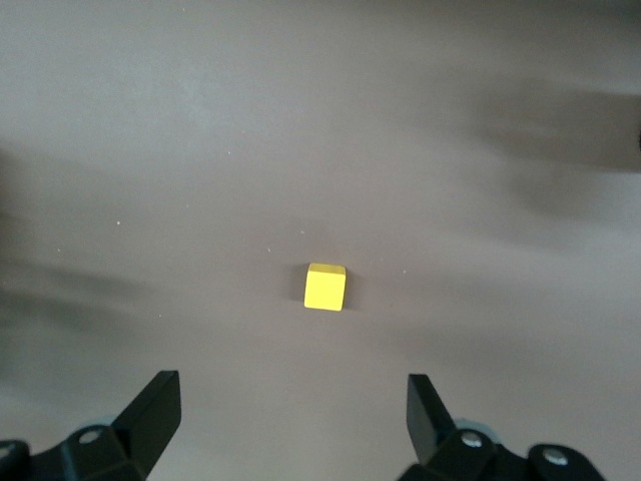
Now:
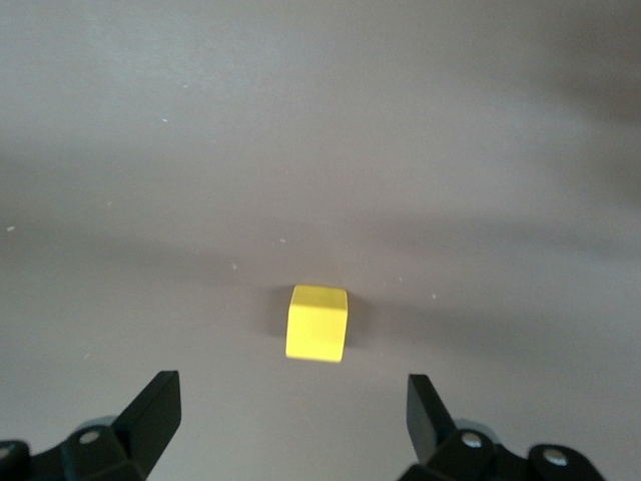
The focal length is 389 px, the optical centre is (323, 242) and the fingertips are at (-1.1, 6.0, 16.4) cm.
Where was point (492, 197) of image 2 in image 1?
[441, 205]
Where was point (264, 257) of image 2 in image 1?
[290, 243]
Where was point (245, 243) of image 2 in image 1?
[277, 233]
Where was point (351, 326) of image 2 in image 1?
[347, 292]
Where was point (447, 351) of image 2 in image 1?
[417, 311]
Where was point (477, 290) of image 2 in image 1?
[435, 267]
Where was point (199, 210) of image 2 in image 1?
[247, 211]
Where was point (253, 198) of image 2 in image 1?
[284, 204]
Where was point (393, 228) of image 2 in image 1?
[376, 225]
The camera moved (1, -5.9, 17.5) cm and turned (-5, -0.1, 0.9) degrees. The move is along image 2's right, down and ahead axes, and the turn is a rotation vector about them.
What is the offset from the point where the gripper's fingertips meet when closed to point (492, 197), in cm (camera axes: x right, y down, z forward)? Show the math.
Same point in image 1: (441, 205)
Lens distortion: small
Corrected for the turn = (441, 205) rotated by (5, 0.1, -0.9) degrees = (442, 168)
Parallax in x = 442 − 492 = -50 px
Pixels from centre = 442 − 323 = 119 px
Depth = (focal length × move right − pixels from centre × move ahead) / parallax = (389 × 1 − 119 × 17.5) / (-50) = (389 − 2082.5) / (-50) = -1693.5 / (-50) = 33.9 cm
Right of the camera = (x − centre x) × depth / focal length = (492 − 323) × 33.9 / 389 = 14.7 cm
Down from the camera = (y − centre y) × depth / focal length = (197 − 242) × 33.9 / 389 = -3.9 cm
Offset = (right, down, depth) − fingertips = (14.7, -3.9, 33.9) − (-1.1, 6.0, 16.4) = (15.8, -9.9, 17.5) cm
Between the fingers? no
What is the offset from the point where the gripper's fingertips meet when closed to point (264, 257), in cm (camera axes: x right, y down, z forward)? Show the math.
Same point in image 1: (290, 243)
Lens distortion: small
Corrected for the turn = (290, 243) rotated by (5, 0.1, -0.9) degrees = (290, 209)
Parallax in y = 209 − 257 = -48 px
Pixels from centre = 209 − 242 = -33 px
Depth = (focal length × move down − pixels from centre × move ahead) / parallax = (389 × (-5.9) − (-33) × 17.5) / (-48) = (-2295.1 − (-577.5)) / (-48) = -1717.6 / (-48) = 35.8 cm
Right of the camera = (x − centre x) × depth / focal length = (264 − 323) × 35.8 / 389 = -5.4 cm
Down from the camera = (y − centre y) × depth / focal length = (257 − 242) × 35.8 / 389 = 1.4 cm
Offset = (right, down, depth) − fingertips = (-5.4, 1.4, 35.8) − (-1.1, 6.0, 16.4) = (-4.3, -4.6, 19.4) cm
Between the fingers? no
